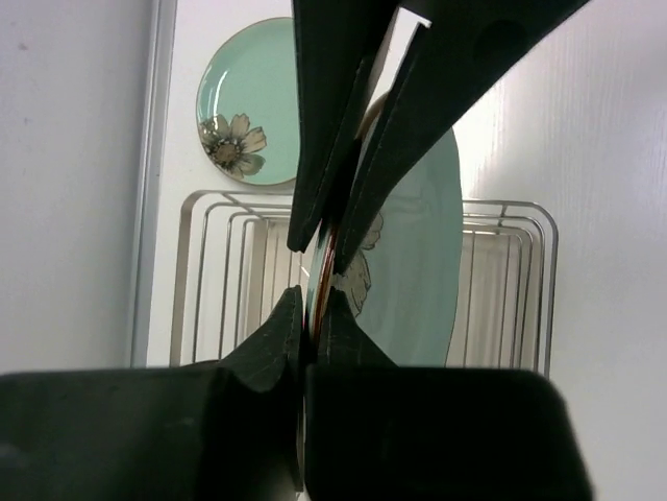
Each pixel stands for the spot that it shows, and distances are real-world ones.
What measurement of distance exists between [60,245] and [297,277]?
0.300 metres

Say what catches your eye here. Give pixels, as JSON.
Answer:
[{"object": "held mint-green plate", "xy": [417, 260]}]

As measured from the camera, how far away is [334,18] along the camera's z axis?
7.6 centimetres

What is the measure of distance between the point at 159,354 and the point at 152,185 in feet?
0.755

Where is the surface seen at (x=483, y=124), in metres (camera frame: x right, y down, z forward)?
(0.149, -0.129, 0.416)

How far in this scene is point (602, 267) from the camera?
38.0cm

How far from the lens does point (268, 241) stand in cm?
47.4

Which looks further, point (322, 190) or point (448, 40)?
point (322, 190)

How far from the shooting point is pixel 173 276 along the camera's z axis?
1.746 feet

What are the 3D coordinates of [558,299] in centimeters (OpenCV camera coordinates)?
(21.2, 4.6, 39.1)

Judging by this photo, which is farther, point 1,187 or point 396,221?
point 1,187

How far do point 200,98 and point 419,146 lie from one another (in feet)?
1.614

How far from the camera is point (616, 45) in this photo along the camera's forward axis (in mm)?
383

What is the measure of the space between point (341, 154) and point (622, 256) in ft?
1.244

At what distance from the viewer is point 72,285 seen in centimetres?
51.4

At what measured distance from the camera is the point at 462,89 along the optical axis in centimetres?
7.9

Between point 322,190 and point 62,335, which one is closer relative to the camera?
point 322,190

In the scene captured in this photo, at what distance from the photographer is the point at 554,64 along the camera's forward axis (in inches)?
15.66
